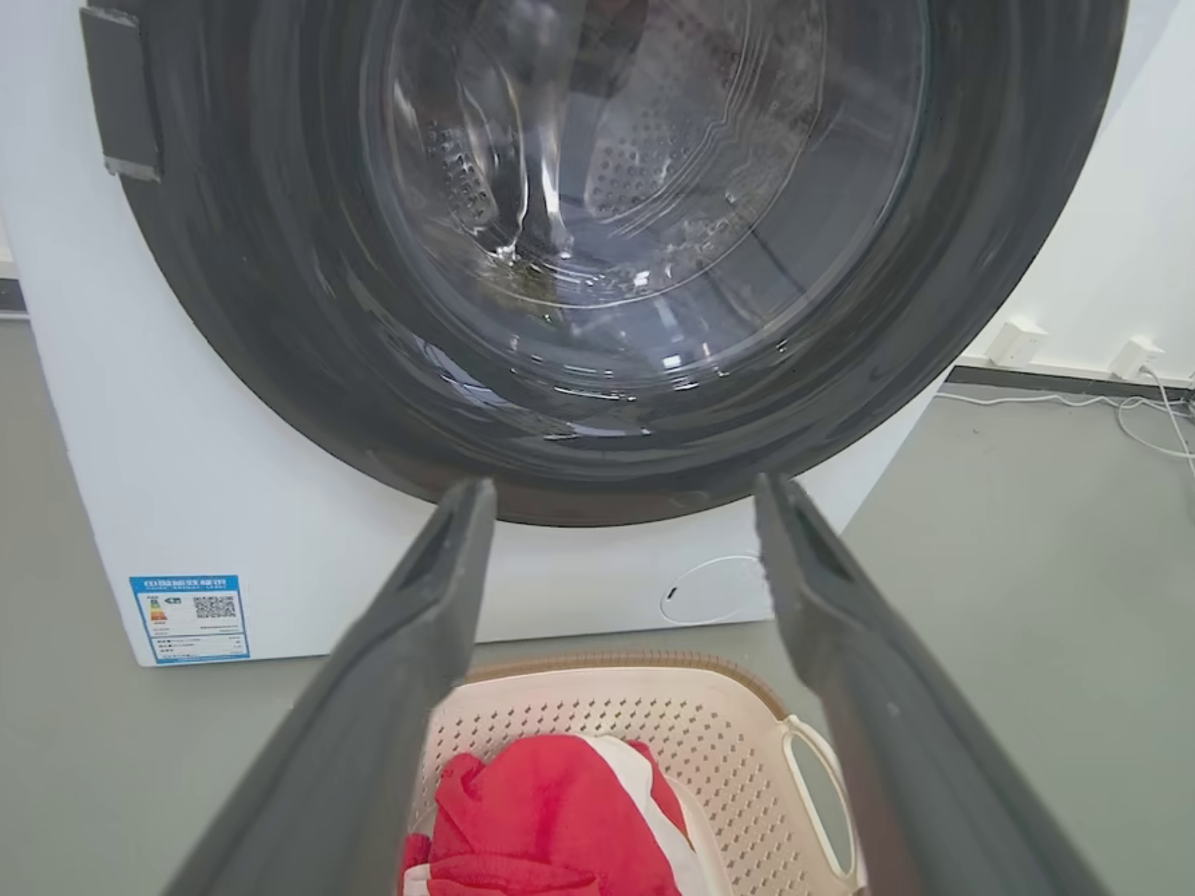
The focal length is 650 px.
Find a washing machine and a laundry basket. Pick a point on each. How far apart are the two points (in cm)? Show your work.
Washing machine: pixel (561, 216), depth ≈ 37.6 cm
Laundry basket: pixel (680, 702), depth ≈ 48.7 cm
Offset in the image plane ≈ 34.2 cm
Depth offset = 48.7 − 37.6 = 11.1 cm
Distance = √(offset in the image plane² + depth offset²) = √(34.2² + 11.1²) = 36.0 cm
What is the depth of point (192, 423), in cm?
36.6
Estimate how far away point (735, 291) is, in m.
0.421
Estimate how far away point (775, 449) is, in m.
0.435
